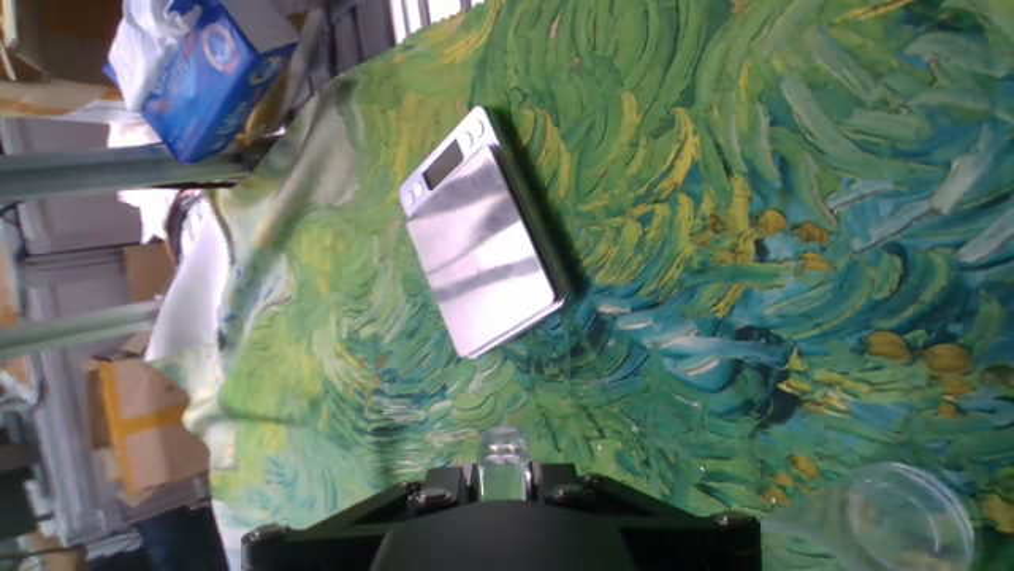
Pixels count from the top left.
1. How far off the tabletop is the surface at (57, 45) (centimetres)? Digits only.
13.5
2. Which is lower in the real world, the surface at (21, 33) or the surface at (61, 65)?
surface at (61, 65)
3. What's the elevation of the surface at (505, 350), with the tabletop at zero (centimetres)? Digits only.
0.0
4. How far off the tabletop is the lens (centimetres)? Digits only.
28.8
